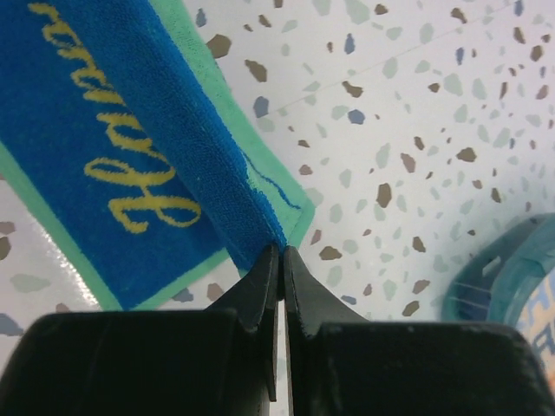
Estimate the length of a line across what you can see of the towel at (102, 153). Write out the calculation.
True size ≈ 14.5 cm
Opposite edges: (26, 203), (221, 76)
Size in pixels = sqrt((221 - 26)^2 + (203 - 76)^2) = 233 px
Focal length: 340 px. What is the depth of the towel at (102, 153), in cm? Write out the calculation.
Distance = focal length * true size / size in pixels = 340 * 14.5 / 233 = 21.2 cm
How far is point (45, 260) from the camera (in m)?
0.209
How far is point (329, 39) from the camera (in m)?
0.263
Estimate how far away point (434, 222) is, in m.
0.319
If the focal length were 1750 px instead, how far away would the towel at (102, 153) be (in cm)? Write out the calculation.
Distance = focal length * true size / size in pixels = 1750 * 14.5 / 233 = 108.9 cm
